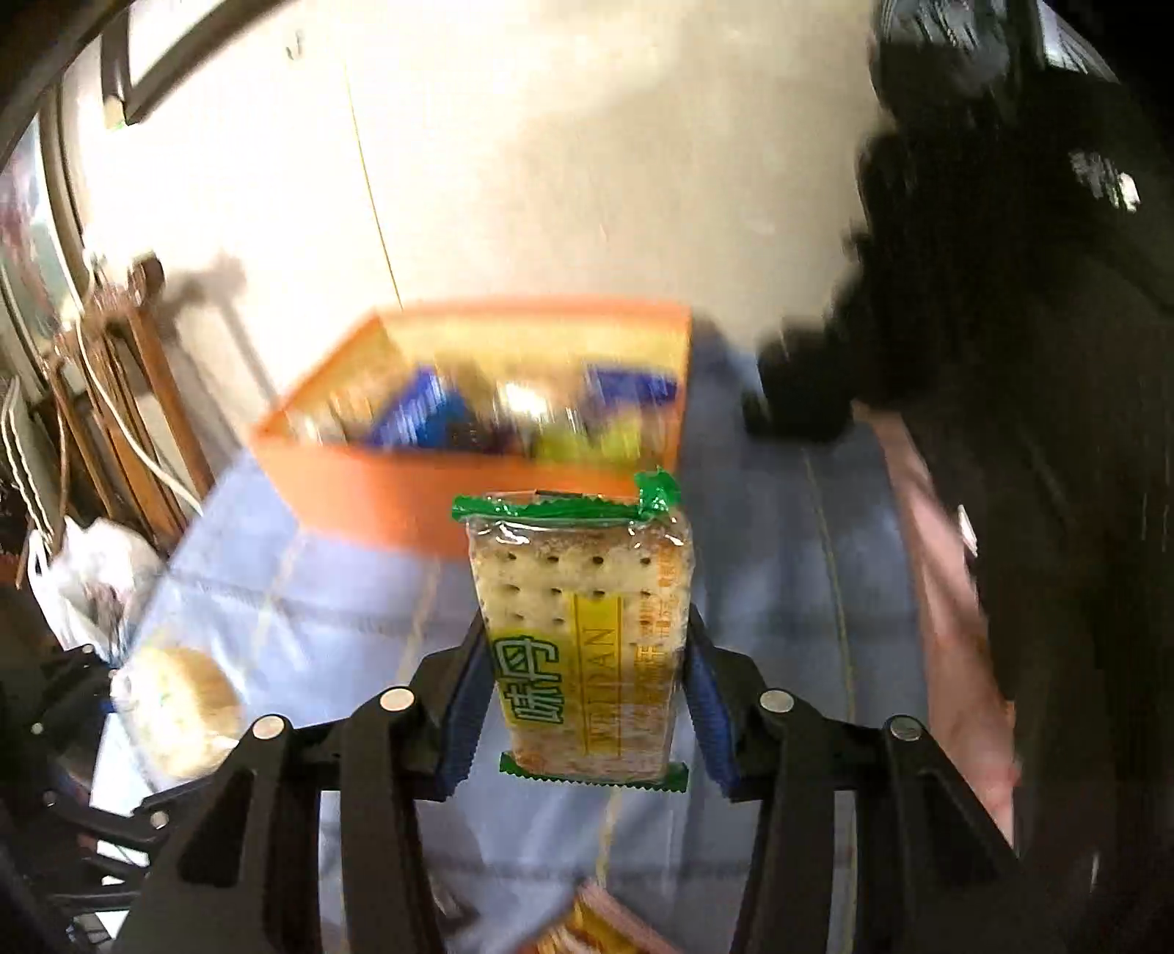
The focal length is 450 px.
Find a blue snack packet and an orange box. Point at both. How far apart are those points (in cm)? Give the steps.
Blue snack packet: pixel (613, 385), depth ~ 39.6 cm
Orange box: pixel (393, 498), depth ~ 29.4 cm
Offset in the image plane ~ 18.6 cm
Depth offset = 39.6 - 29.4 = 10.2 cm
Distance = sqrt(offset in the image plane**2 + depth offset**2) = sqrt(18.6**2 + 10.2**2) = 21.2 cm
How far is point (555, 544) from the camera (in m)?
0.093
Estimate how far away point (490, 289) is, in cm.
45.5
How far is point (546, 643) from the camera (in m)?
0.100
